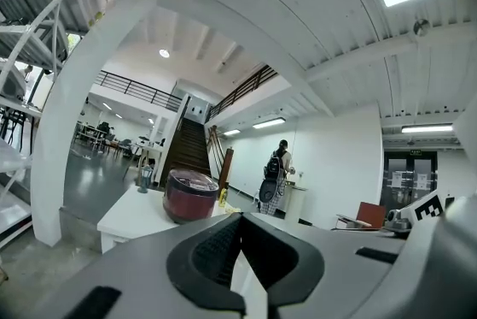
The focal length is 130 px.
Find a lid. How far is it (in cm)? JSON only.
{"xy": [189, 181], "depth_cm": 55.0}
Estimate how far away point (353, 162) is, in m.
1.90
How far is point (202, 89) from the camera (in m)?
7.17
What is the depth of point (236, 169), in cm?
506.1
